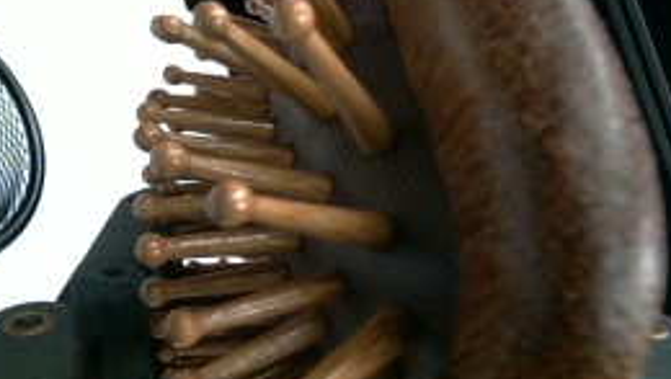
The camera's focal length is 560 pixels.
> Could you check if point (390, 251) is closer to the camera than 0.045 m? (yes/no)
no
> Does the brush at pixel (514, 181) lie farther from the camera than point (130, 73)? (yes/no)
no
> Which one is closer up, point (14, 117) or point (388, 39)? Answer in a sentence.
Looking at point (14, 117) and point (388, 39), the camera sits closer to point (388, 39).
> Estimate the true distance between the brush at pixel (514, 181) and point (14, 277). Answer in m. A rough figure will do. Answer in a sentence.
The segment joining the brush at pixel (514, 181) and point (14, 277) has a length of 0.28 m.
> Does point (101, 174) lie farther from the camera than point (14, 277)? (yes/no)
yes
